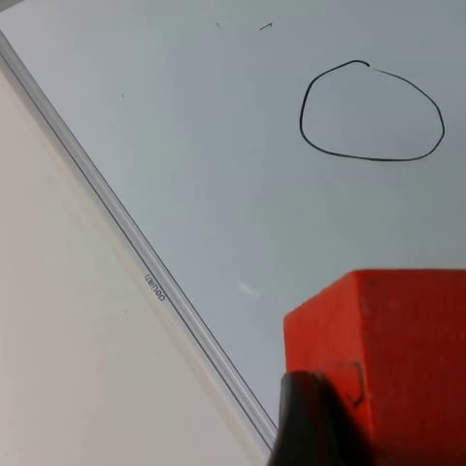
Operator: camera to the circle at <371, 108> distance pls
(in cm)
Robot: Approximately 45.5 cm.
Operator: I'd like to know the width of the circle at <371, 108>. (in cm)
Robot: Approximately 10.6 cm.
